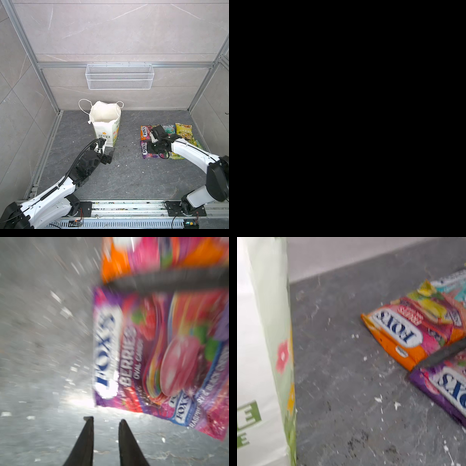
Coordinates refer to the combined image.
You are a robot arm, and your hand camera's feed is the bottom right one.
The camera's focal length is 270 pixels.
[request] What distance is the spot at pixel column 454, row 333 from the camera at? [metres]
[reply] 0.440
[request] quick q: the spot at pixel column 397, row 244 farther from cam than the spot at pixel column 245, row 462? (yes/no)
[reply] Yes.
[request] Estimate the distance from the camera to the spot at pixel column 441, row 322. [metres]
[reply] 0.445
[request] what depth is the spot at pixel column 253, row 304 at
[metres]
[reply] 0.149
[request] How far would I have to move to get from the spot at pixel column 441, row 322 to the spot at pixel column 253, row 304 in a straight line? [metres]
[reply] 0.352
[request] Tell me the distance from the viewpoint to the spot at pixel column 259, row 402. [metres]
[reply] 0.189
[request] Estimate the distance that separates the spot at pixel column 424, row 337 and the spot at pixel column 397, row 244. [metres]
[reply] 0.416
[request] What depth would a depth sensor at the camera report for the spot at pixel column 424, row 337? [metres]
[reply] 0.422
